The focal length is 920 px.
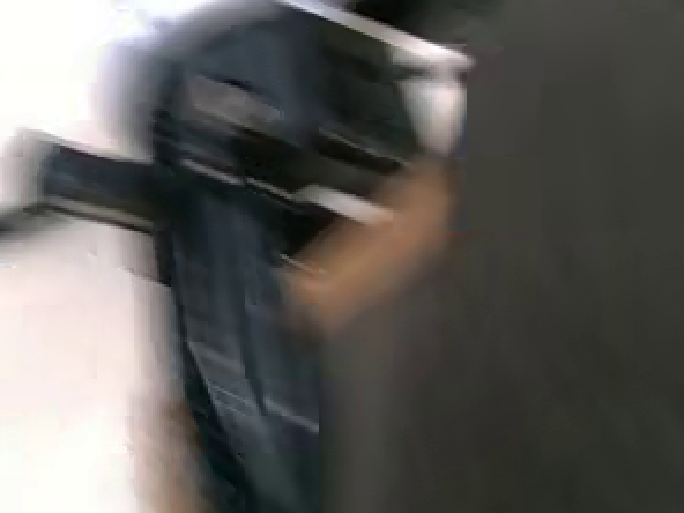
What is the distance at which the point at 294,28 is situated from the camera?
16.5cm

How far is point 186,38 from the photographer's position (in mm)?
164

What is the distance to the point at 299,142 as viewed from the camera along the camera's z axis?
16.0 cm

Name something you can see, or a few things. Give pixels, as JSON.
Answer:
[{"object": "back panel", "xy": [638, 220]}]

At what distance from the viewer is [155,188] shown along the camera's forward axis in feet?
0.527
